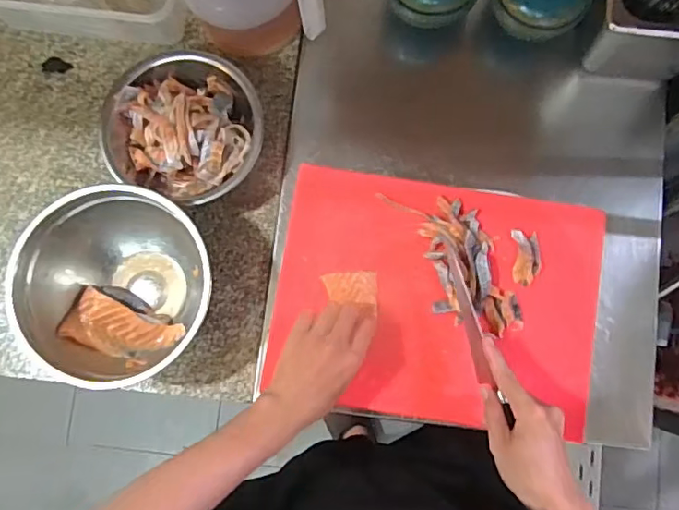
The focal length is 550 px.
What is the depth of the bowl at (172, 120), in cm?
65.0
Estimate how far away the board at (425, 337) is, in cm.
65.8
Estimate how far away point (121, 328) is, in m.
0.630
